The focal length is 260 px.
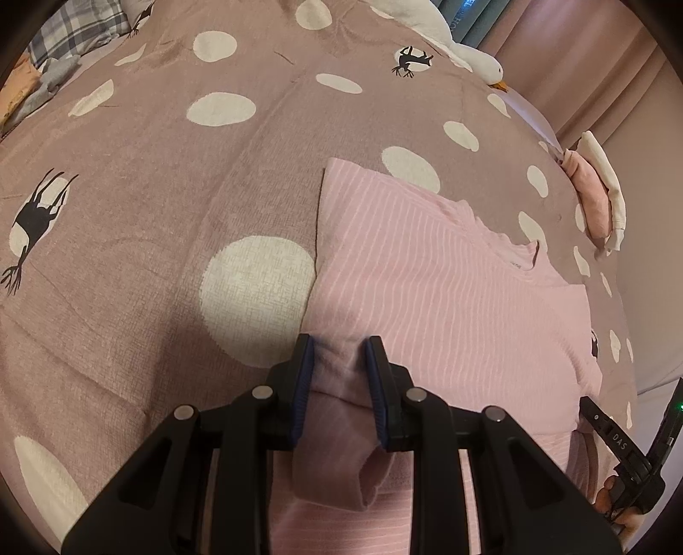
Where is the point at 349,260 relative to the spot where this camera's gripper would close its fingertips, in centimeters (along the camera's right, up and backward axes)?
(0.4, 4.5, -1.0)

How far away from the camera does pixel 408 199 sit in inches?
7.56

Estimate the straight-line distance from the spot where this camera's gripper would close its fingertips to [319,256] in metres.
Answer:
0.050

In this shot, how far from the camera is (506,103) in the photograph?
15.81 inches

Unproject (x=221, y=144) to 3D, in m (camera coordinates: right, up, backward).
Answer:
(-0.091, 0.101, -0.163)

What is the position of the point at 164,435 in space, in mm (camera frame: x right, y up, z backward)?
(-51, -44, -52)

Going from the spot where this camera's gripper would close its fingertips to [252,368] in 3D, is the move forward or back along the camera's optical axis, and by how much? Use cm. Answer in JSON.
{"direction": "back", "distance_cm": 2.5}

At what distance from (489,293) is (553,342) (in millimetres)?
100

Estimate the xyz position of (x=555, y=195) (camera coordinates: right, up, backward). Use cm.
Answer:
(43.3, 16.9, -38.3)

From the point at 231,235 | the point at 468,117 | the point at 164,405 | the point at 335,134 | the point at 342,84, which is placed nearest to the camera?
the point at 164,405

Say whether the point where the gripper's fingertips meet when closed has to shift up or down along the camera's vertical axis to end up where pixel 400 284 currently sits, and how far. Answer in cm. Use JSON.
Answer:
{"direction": "up", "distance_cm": 3.1}

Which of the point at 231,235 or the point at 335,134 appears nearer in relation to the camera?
the point at 231,235

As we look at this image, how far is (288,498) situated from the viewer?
0.080 m

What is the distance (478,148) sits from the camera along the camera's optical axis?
0.331 meters

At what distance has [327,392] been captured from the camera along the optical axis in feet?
0.349

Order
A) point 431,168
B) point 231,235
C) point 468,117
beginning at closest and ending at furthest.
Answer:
point 231,235
point 431,168
point 468,117

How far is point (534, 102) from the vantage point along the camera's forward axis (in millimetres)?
784

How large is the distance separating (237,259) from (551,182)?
583mm

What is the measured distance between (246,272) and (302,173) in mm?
88

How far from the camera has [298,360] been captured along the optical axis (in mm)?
95

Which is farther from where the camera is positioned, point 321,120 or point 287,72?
point 287,72

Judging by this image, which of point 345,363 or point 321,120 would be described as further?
point 321,120

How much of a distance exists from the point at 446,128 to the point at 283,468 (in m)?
0.428

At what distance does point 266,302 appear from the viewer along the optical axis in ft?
0.400

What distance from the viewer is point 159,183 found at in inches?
5.10

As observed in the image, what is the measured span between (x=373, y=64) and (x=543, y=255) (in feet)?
1.254
